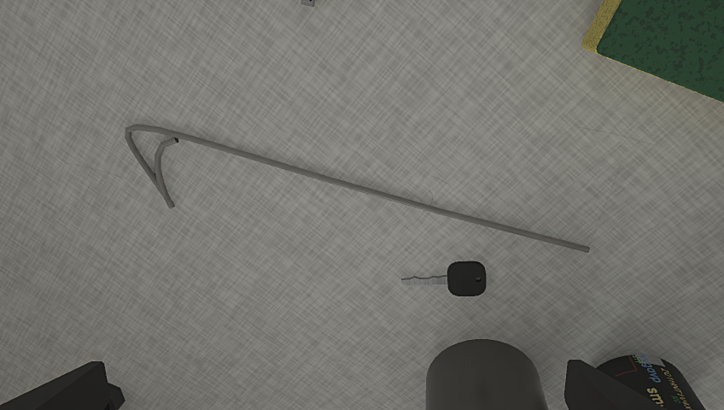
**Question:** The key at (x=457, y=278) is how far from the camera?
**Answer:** 34.7 cm

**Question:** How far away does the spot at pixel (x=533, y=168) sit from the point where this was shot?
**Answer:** 31.2 cm

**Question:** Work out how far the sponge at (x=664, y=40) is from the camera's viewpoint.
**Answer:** 24.4 cm

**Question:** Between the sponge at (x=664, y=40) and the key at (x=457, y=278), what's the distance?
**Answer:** 18.8 cm

